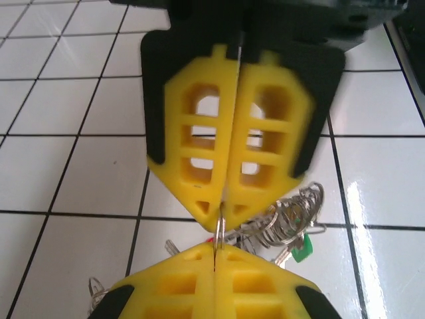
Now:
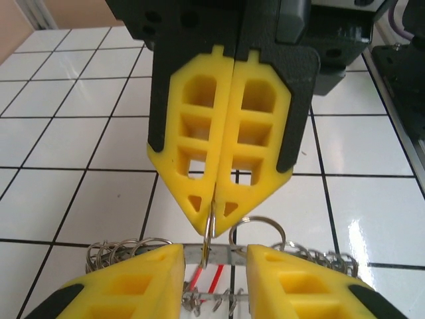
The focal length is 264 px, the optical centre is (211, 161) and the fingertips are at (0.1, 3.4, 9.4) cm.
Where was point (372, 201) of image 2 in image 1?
[382, 162]
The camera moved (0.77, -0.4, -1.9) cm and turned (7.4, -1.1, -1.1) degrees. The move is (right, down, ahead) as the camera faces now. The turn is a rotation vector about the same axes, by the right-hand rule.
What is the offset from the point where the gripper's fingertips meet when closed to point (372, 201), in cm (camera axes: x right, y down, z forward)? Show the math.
Same point in image 1: (382, 162)
Lens distortion: small
Corrected for the turn = (382, 162) rotated by (-7.4, 1.1, 1.1) degrees = (391, 200)
Shift in x = 391 - 372 = 19 px
Pixels from centre = 391 - 211 = 180 px
Depth = (focal length * move right - pixels from centre * move ahead) / shift = (264 * 0.77 - 180 * (-1.9)) / 19 = (203.28 - (-342)) / 19 = 545.28 / 19 = 28.7 cm
Right of the camera ~ 17.8 cm
Down from the camera ~ 4.5 cm
From the fingertips = (right, down, depth) - fingertips = (17.8, 4.5, 28.7) - (0.1, 3.4, 9.4) = (17.7, 1.1, 19.3) cm
Would the fingertips close on that exact spot? no
